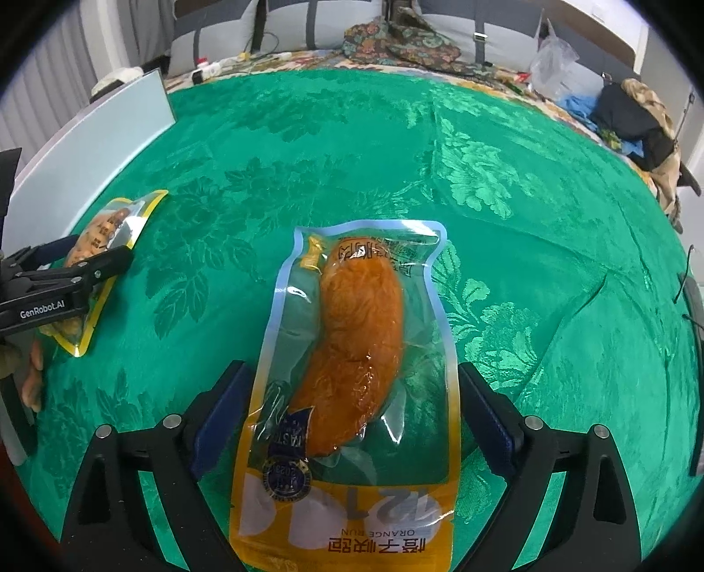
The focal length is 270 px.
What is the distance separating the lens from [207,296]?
0.138 m

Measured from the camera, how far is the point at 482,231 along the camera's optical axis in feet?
0.518

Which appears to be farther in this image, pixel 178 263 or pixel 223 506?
pixel 178 263

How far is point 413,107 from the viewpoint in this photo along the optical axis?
261 millimetres

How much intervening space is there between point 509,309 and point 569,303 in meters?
0.053

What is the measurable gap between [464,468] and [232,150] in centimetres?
29.5

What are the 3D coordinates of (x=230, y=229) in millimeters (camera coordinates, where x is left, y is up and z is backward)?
(77, 41, -163)

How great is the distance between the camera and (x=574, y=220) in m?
0.170

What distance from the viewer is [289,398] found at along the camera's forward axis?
10.2 centimetres

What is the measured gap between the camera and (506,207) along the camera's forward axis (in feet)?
0.561

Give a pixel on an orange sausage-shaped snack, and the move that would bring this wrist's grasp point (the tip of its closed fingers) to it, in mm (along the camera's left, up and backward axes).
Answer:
(357,343), offset (-2, 16, 25)

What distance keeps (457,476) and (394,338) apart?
0.223ft

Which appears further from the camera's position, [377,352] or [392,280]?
[392,280]

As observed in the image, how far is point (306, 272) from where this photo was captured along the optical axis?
0.462ft

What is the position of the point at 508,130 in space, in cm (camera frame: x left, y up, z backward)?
(-19.9, 20.1, -24.9)

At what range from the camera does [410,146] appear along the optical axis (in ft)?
0.687

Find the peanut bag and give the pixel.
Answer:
(110,225)

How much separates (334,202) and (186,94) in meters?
0.528
